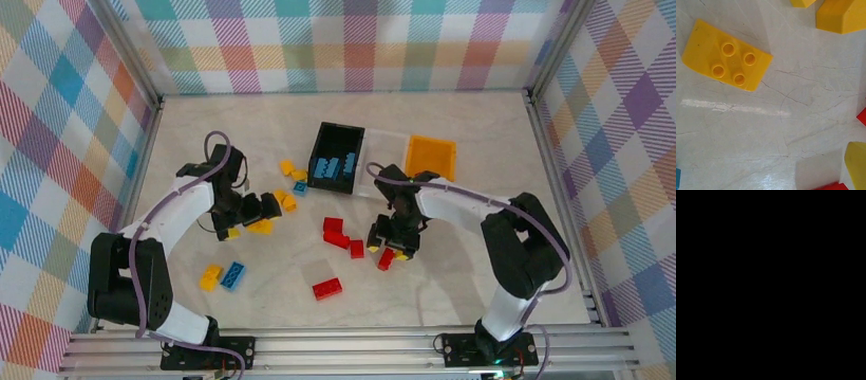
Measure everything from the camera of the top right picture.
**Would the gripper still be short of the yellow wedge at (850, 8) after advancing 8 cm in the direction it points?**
no

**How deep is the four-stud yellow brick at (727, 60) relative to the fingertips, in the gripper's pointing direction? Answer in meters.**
around 0.047 m

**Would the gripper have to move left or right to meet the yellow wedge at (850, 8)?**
right

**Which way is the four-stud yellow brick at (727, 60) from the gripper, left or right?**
left

